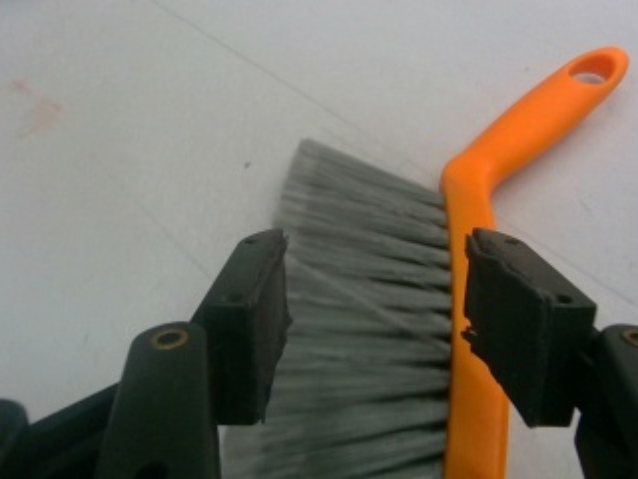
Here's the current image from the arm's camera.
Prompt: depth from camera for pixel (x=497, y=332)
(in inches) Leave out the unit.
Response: 3.3

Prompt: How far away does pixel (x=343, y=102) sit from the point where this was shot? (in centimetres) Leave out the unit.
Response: 20.7

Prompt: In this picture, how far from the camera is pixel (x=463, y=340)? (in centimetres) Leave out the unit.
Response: 12.4

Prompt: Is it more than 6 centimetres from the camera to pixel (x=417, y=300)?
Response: Yep

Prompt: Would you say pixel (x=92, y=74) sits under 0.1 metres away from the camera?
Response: Nope

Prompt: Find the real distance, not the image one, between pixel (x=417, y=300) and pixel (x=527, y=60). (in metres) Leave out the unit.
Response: 0.147

